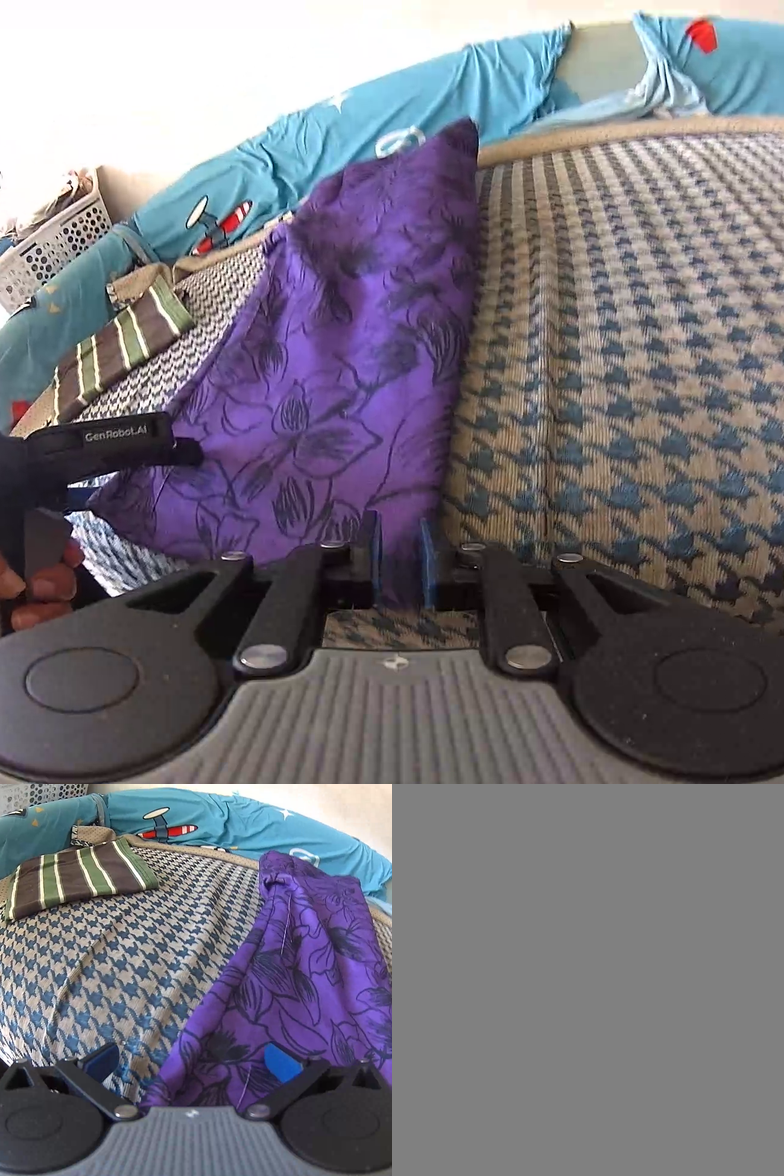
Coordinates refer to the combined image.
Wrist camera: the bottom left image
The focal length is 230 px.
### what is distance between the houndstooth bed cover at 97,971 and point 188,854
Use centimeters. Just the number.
41.6

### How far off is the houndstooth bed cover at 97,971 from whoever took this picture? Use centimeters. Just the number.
19.9

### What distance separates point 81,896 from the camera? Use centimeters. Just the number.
27.3

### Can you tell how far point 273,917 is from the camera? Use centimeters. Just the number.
23.2

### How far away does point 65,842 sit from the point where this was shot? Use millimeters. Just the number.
410

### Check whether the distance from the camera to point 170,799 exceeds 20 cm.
Yes

